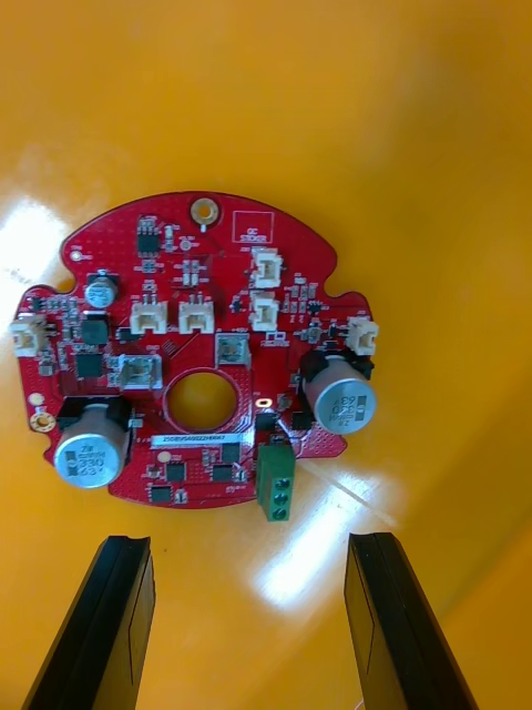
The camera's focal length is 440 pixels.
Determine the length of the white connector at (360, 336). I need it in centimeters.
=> 1.0 cm.
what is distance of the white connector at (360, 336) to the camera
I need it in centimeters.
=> 11.0 cm.
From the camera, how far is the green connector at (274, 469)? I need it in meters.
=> 0.117 m.
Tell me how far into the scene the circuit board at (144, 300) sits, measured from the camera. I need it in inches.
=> 4.2 in.
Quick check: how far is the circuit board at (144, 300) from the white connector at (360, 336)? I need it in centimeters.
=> 5.4 cm.
